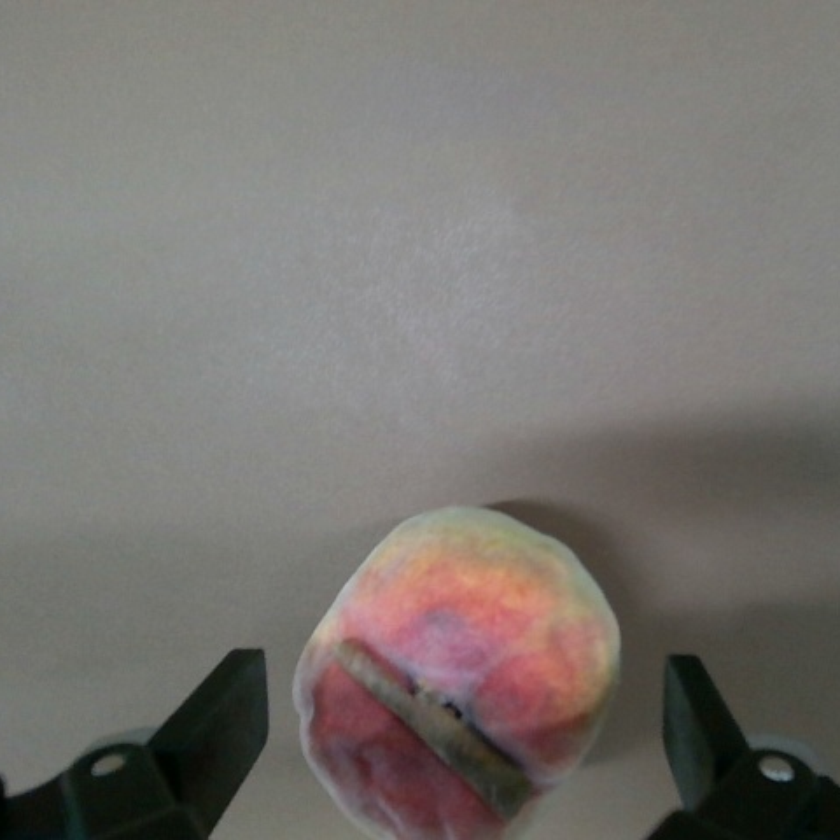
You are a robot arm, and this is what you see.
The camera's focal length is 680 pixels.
- the peach at pixel (454,683) range from camera: 14.1 centimetres
